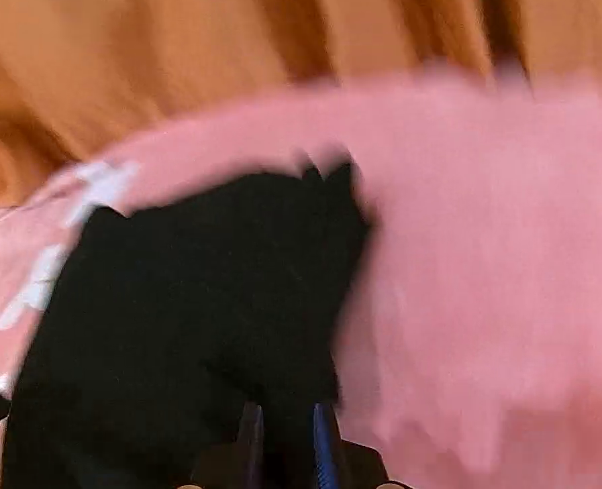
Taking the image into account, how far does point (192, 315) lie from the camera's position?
0.204 meters

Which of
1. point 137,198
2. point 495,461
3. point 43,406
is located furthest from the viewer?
point 137,198

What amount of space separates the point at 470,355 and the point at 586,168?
0.526ft

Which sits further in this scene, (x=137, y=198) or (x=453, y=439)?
(x=137, y=198)

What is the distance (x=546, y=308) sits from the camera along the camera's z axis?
16.2cm

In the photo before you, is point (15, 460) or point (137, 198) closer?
point (15, 460)

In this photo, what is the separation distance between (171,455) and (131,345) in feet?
0.233

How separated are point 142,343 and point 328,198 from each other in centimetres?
13.3

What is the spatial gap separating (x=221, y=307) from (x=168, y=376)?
43 mm

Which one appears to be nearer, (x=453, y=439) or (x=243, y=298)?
(x=453, y=439)

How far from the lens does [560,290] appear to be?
16.6 cm

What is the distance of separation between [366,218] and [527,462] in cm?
15.2

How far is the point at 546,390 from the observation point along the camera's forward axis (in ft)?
0.449

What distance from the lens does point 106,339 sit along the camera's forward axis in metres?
0.209

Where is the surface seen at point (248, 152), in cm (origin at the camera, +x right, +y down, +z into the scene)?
(-4.3, -7.7, 33.7)

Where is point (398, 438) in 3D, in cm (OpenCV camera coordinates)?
(3.8, 7.4, 14.3)

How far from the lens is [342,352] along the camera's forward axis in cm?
17.9

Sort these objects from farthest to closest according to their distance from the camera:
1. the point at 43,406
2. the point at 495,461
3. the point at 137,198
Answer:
1. the point at 137,198
2. the point at 43,406
3. the point at 495,461

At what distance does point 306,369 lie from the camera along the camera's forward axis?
0.167 m

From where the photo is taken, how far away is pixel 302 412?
0.153 m

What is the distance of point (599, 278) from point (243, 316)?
17.9 cm

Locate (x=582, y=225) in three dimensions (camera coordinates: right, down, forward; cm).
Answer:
(15.3, -1.6, 18.7)

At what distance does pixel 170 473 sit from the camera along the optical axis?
0.477 feet
